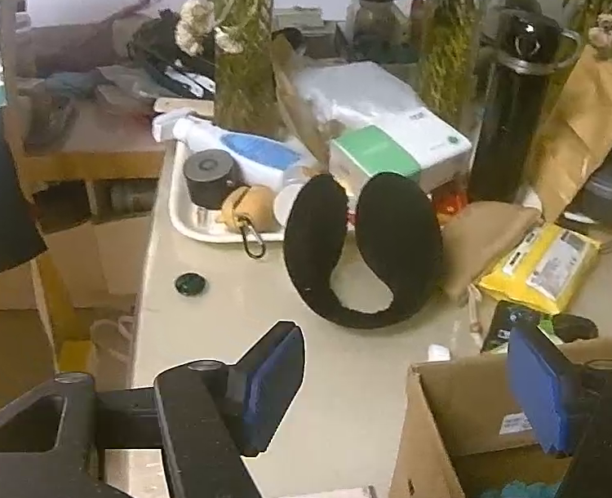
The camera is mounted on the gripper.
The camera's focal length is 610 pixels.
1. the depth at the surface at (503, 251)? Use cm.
approximately 57.2 centimeters
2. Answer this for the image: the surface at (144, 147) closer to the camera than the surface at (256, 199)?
no
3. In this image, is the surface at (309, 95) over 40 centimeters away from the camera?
yes
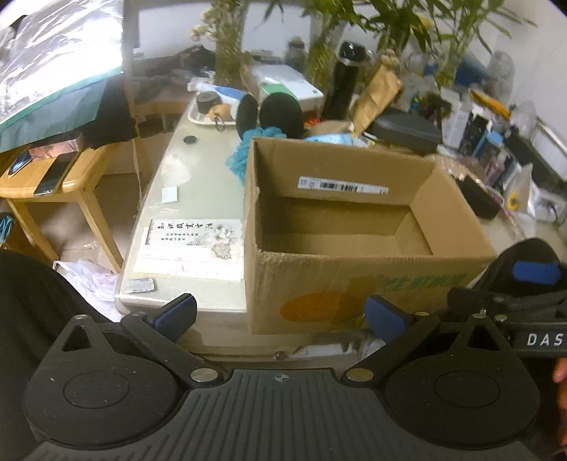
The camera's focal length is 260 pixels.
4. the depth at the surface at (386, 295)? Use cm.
approximately 24.0 centimeters
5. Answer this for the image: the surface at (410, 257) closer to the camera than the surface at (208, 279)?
yes
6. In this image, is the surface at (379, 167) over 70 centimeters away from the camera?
no
